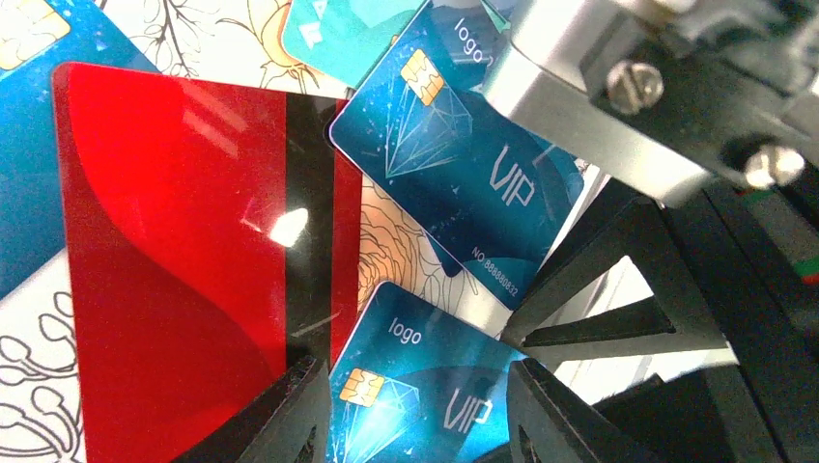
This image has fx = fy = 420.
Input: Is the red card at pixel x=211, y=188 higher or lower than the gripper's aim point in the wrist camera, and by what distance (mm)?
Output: 46mm up
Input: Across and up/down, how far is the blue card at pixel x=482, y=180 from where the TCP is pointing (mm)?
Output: 18mm to the right, 34mm up
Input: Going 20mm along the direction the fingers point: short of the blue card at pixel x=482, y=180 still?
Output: Yes
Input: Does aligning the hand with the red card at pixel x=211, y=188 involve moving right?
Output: No
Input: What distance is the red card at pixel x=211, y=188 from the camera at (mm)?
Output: 78mm
